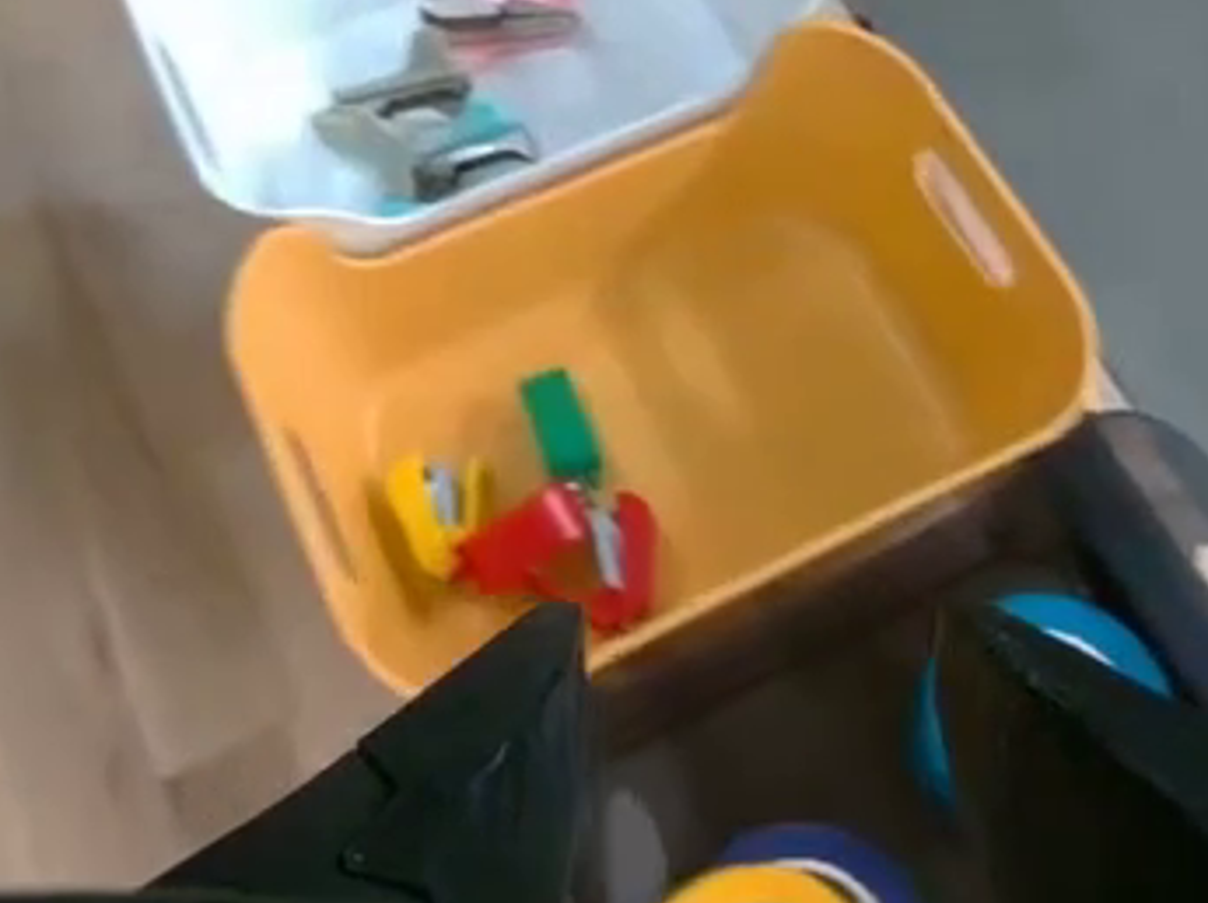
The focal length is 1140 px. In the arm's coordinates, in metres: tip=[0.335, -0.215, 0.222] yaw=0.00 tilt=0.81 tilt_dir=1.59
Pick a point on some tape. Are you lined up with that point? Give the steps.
Tape: pixel (754, 890)
Where the gripper would land, going straight down: (721, 854)
Gap right in the picture: about 0.007 m
Gap up in the picture: about -0.010 m
Picture right, in the arm's axes = (cos(yaw), sin(yaw)) = (cos(0.00), sin(0.00)) = (1.000, 0.000)
Picture up, in the arm's axes = (-sin(yaw), cos(yaw)) = (0.000, 1.000)
Move = gap right * picture right + gap up * picture up = 0.007 * (1.000, 0.000) + (-0.010) * (0.000, 1.000) = (0.007, -0.010) m
Target = tip + move = (0.335, -0.215) + (0.007, -0.010) = (0.342, -0.225) m
Length of the move = sqrt(0.007^2 + (-0.010)^2) = 0.012 m
Lined up (within 0.02 m)? 0.012 < 0.02, so yes
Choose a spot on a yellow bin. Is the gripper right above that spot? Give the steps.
Yellow bin: pixel (793, 288)
Where the gripper would land, going straight down: (721, 854)
Gap right in the picture: about 0.027 m
Gap up in the picture: about 0.181 m
Picture right, in the arm's axes = (cos(yaw), sin(yaw)) = (cos(0.00), sin(0.00)) = (1.000, 0.000)
Picture up, in the arm's axes = (-sin(yaw), cos(yaw)) = (0.000, 1.000)
Move = gap right * picture right + gap up * picture up = 0.027 * (1.000, 0.000) + 0.181 * (0.000, 1.000) = (0.027, 0.181) m
Target = tip + move = (0.335, -0.215) + (0.027, 0.181) = (0.362, -0.034) m
Length of the move = sqrt(0.027^2 + 0.181^2) = 0.183 m
Lined up (within 0.02 m)? 0.183 >= 0.02, so no
